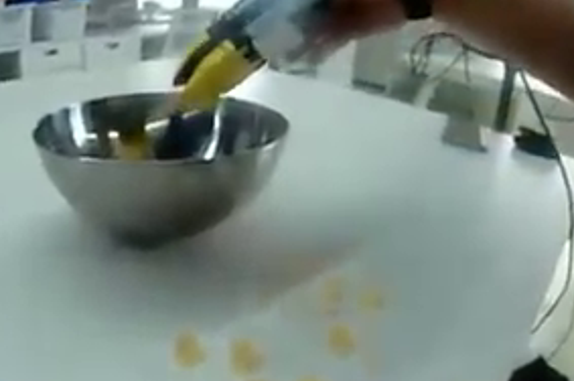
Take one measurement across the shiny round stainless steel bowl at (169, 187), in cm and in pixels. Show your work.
True size ≈ 15.1 cm
Opposite edges: (45, 170), (272, 170)
Apparent size = 272 − 45 = 227 px
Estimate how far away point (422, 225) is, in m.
0.375
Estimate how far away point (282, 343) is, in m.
0.237
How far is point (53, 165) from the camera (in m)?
0.255
